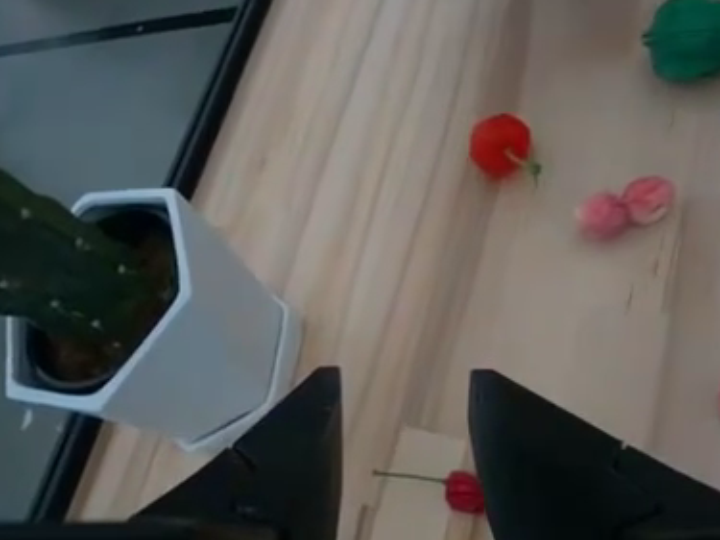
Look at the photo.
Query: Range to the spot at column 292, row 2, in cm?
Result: 60.3
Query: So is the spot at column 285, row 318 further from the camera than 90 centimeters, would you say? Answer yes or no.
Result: No
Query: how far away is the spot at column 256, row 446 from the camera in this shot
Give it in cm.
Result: 7.4
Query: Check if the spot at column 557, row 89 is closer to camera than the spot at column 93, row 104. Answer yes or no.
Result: Yes
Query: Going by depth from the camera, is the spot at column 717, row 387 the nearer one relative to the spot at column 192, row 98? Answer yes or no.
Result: Yes
